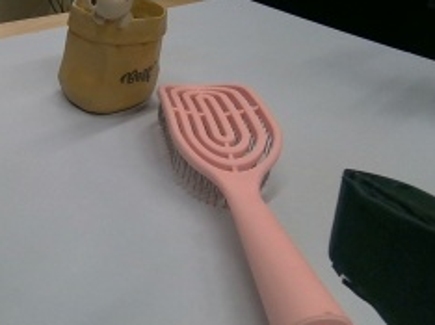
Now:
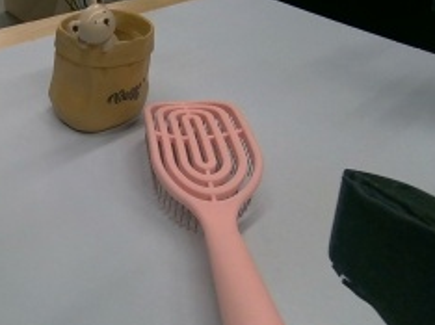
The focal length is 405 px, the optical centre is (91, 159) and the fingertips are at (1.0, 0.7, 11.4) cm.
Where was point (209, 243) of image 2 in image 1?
[233, 211]
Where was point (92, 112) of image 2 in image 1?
[104, 92]
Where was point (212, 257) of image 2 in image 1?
[239, 223]
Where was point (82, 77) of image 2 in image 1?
[96, 54]
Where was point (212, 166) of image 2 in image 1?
[231, 139]
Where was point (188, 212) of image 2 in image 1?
[209, 184]
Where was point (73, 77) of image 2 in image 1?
[86, 55]
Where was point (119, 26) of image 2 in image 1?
[133, 7]
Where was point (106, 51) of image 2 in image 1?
[122, 27]
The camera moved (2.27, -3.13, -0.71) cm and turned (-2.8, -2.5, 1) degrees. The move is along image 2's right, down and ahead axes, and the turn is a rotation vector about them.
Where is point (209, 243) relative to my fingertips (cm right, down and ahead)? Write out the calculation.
Same point in image 1: (233, 211)
Lens distortion: small
Without the rotation = (233, 211) rotated by (2.8, 2.5, -1) degrees = (253, 189)
Parallax in y = 189 - 243 = -54 px
Pixels from centre = 189 - 159 = 30 px
Depth = (focal length × move down - pixels from centre × move ahead) / parallax = (405 × (-3.13) - 30 × (-0.71)) / (-54) = (-1267.65 - (-21.3)) / (-54) = -1246.35 / (-54) = 23.1 cm
Right of the camera = (x - centre x) × depth / focal length = (209 - 91) × 23.1 / 405 = 6.7 cm
Down from the camera = (y - centre y) × depth / focal length = (243 - 159) × 23.1 / 405 = 4.8 cm
From the fingertips = (right, down, depth) - fingertips = (6.7, 4.8, 23.1) - (1.0, 0.7, 11.4) = (5.7, 4.1, 11.7) cm
Is that point where the fingertips would close? no
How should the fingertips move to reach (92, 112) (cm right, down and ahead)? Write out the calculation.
Same point in image 1: (104, 92)
Lens distortion: small
Without the rotation = (104, 92) rotated by (2.8, 2.5, -1) degrees = (121, 71)
Parallax in y = 71 - 112 = -41 px
Pixels from centre = 71 - 159 = -88 px
Depth = (focal length × move down - pixels from centre × move ahead) / parallax = (405 × (-3.13) - (-88) × (-0.71)) / (-41) = (-1267.65 - 62.48) / (-41) = -1330.13 / (-41) = 32.4 cm
Right of the camera = (x - centre x) × depth / focal length = (92 - 91) × 32.4 / 405 = 0.1 cm
Down from the camera = (y - centre y) × depth / focal length = (112 - 159) × 32.4 / 405 = -3.8 cm
From the fingertips = (right, down, depth) - fingertips = (0.1, -3.8, 32.4) - (1.0, 0.7, 11.4) = (-0.9, -4.5, 21.0) cm
Is that point where the fingertips would close? no
